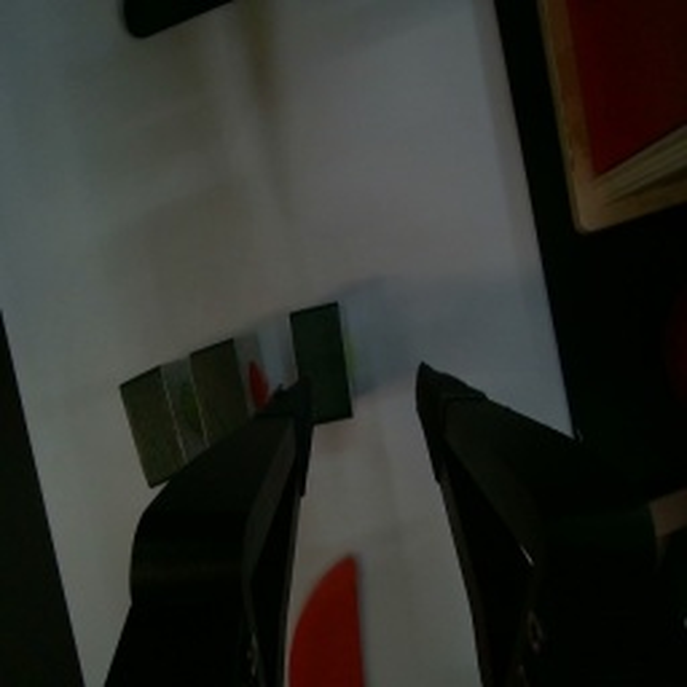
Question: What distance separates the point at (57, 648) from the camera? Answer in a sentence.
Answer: The z-distance from the camera to the point at (57, 648) is 220 mm.

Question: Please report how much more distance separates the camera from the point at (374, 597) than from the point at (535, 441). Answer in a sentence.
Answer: Behind the point at (535, 441), at a greater camera distance, sits the point at (374, 597), by 118 mm.

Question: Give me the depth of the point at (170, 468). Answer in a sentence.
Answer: In camera coordinates, the point at (170, 468) has a depth of 179 mm.

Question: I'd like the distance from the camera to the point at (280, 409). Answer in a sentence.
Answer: The photo places the point at (280, 409) at a depth of 115 mm.

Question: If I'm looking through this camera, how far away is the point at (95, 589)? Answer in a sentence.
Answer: The camera's distance to the point at (95, 589) comes out to 217 mm.

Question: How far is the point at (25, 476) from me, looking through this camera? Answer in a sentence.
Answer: Along the camera's viewing axis, the point at (25, 476) is 216 mm out.

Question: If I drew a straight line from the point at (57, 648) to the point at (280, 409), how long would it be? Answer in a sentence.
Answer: The Euclidean distance from the point at (57, 648) to the point at (280, 409) measures 201 mm.

